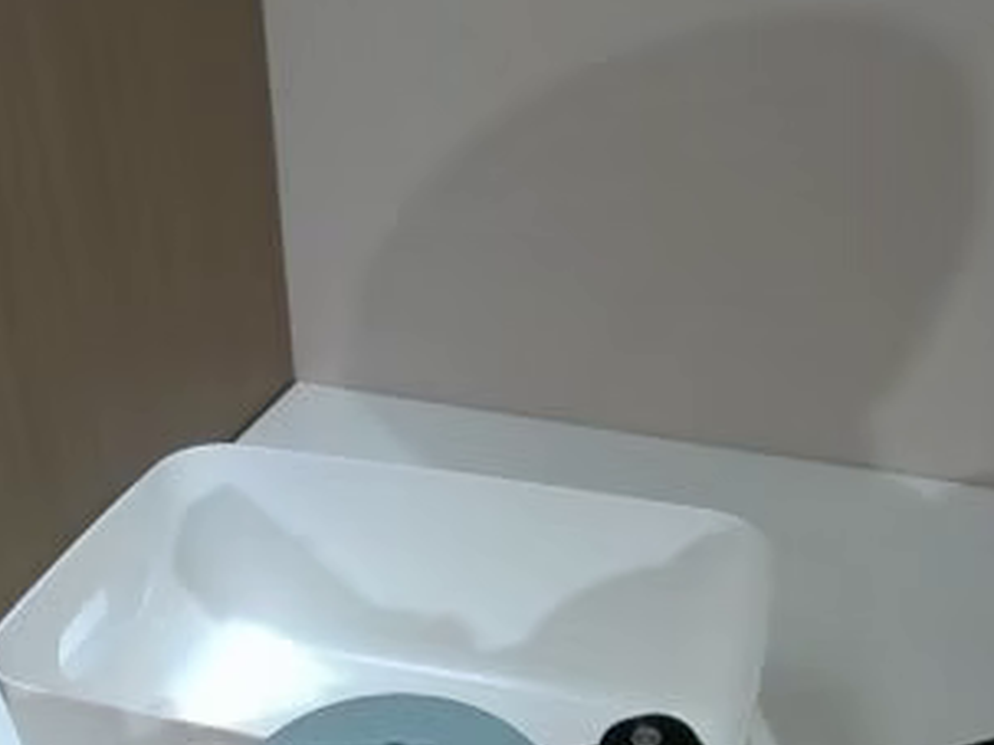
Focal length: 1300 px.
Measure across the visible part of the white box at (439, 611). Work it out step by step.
Real size ≈ 33.0 cm
Edges: (16, 729), (749, 525)
Size in the image = √((749 − 16)² + (729 − 525)²) = 761 px
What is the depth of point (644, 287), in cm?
83.7
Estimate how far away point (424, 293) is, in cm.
90.4
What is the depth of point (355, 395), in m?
0.954
